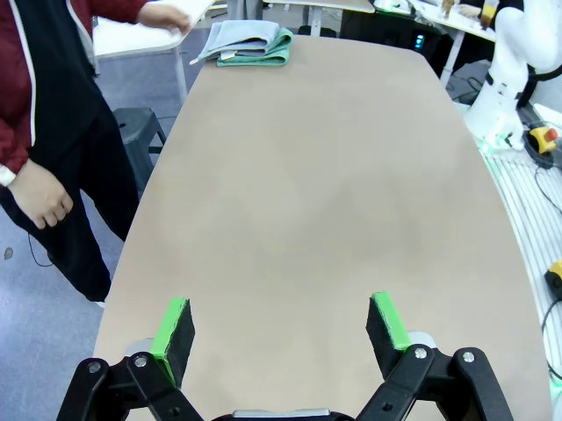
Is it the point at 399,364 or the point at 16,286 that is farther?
the point at 16,286

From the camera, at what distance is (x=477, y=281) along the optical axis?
0.379 metres

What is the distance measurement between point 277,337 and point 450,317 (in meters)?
0.220

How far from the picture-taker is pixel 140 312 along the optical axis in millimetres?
343

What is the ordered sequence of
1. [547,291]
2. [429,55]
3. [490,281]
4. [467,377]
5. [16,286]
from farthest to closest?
[429,55] → [16,286] → [547,291] → [490,281] → [467,377]

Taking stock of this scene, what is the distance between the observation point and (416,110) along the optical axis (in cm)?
61.3

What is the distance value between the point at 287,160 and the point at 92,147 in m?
0.484

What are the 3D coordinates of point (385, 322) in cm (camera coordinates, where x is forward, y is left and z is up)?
(11.0, -3.9, -4.0)

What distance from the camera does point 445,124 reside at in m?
0.594

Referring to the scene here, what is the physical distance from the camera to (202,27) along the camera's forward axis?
283.3 centimetres

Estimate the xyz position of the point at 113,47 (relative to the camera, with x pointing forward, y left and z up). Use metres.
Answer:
(0.807, 0.519, 0.528)

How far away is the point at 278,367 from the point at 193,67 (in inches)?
99.46

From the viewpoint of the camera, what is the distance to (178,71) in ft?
3.623

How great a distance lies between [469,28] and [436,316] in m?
1.833

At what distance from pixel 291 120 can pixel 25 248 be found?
5.397 ft

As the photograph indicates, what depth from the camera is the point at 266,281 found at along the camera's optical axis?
0.377 m

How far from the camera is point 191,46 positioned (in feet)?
8.307

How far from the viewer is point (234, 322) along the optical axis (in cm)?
34.5

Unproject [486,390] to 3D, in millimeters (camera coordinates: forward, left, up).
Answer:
(69, -61, -51)

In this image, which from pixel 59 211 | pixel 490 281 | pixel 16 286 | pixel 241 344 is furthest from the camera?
pixel 16 286

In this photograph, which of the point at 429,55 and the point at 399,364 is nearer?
the point at 399,364

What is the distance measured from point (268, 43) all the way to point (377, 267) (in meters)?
0.573

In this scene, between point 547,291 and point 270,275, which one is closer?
point 270,275
